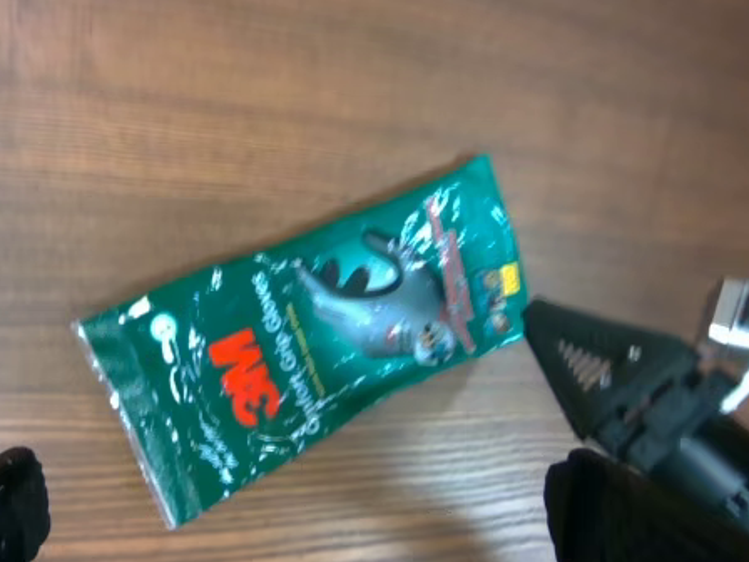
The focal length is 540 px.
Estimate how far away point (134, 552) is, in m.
0.346
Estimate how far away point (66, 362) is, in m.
0.319
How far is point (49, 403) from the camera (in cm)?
31.9
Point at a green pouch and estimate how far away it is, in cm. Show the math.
Position in the image: (244, 358)
Opposite edges: (123, 426), (518, 255)
Span in pixels = √((518 - 123)² + (426 - 255)²) = 430 px
True span ≈ 28.8 cm
Distance from the camera = focal length · true span / span in pixels = 540 · 28.8 / 430 = 36.2 cm
